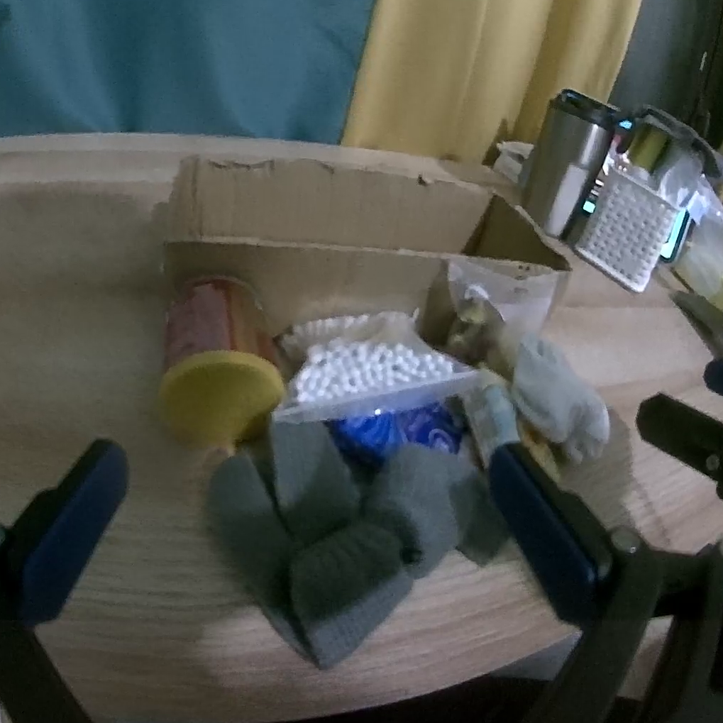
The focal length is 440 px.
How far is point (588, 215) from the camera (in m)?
0.44
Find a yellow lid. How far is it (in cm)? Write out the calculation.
Pixel: (218, 398)
Edge pixels: (159, 398), (282, 398)
Apparent span = 282 − 159 = 123 px
True span ≈ 5.2 cm
Depth = focal length × true span ÷ apparent span = 440 × 5.2 ÷ 123 = 18.6 cm
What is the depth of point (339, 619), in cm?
12.5
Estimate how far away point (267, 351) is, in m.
0.19
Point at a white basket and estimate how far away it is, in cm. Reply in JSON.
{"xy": [628, 228], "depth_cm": 36.7}
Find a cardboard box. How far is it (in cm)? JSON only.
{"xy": [238, 216], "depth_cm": 31.7}
